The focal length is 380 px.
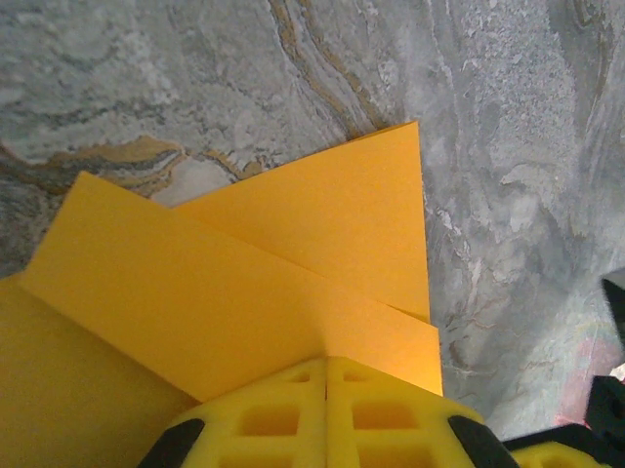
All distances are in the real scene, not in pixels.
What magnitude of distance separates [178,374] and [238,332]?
0.012m

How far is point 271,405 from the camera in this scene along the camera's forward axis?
7.0cm

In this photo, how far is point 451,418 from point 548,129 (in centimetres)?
13.3

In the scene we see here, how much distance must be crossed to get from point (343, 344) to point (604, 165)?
201 mm

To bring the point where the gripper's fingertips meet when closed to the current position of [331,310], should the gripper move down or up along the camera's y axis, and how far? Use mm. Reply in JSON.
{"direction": "up", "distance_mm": 18}

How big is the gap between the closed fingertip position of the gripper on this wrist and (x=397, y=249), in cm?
3.7

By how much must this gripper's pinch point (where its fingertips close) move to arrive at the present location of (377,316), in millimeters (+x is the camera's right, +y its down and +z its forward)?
(14, -14, 3)

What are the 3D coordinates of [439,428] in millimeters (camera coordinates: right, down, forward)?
(19, 30, 60)

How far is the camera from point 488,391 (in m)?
0.168

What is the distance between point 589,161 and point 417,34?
151mm

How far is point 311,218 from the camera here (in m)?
0.078

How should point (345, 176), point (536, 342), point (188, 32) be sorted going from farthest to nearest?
point (536, 342), point (345, 176), point (188, 32)

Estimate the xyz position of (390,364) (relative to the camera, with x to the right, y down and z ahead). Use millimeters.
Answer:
(20, 35, 103)

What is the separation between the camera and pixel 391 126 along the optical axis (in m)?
0.091

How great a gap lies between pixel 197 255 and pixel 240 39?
0.120 feet

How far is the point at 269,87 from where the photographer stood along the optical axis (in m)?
0.068

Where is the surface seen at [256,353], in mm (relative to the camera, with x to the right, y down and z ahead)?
(-12, 23, 73)

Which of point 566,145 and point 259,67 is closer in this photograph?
point 259,67

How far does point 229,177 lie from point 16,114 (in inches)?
1.19

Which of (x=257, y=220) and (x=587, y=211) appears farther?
(x=587, y=211)

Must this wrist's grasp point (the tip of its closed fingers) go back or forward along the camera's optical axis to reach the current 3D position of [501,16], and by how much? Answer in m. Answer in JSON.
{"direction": "forward", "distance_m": 0.019}

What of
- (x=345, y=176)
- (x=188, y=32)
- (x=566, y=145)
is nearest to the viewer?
(x=188, y=32)

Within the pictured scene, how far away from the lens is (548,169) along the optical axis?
0.519ft

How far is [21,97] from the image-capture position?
47 mm

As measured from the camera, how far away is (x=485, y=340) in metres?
0.155

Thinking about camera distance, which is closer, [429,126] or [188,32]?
[188,32]

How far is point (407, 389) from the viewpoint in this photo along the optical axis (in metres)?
0.072
